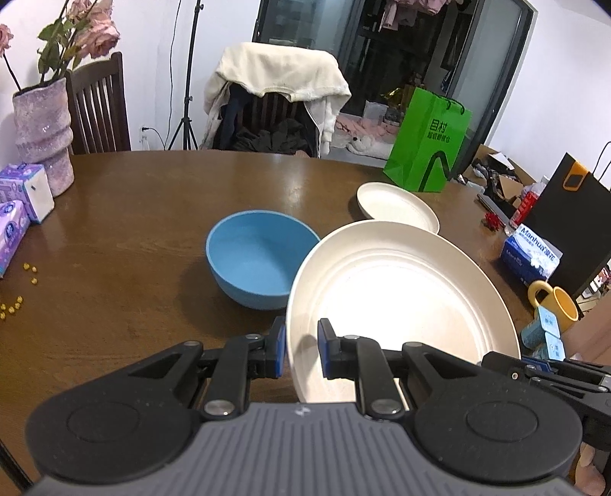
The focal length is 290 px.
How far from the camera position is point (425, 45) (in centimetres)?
297.3

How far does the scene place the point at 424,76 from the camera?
129.61 inches

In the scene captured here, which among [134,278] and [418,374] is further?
[134,278]

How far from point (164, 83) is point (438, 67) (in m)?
3.543

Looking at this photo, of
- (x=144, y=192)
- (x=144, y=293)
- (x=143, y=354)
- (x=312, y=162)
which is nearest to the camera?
(x=143, y=354)

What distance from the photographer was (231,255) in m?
0.387

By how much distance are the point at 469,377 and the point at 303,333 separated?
0.317 feet

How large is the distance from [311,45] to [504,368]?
2165 mm

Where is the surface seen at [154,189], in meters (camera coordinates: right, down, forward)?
(-0.299, -0.131, 0.509)

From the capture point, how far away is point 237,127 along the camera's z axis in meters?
1.266

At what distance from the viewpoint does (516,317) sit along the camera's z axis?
1.537 feet

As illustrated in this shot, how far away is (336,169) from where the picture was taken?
28.48 inches

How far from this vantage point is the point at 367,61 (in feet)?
10.161

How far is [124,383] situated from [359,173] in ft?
2.464

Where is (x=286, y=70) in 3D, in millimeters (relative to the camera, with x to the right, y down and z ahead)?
(-83, -862, 1134)

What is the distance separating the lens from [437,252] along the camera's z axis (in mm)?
223

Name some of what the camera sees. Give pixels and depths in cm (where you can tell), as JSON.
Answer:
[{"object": "vase", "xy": [42, 134]}, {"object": "blue bowl", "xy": [260, 260], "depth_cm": 41.3}, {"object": "plate", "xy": [401, 301], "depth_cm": 20.7}]

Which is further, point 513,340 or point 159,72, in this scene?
point 159,72
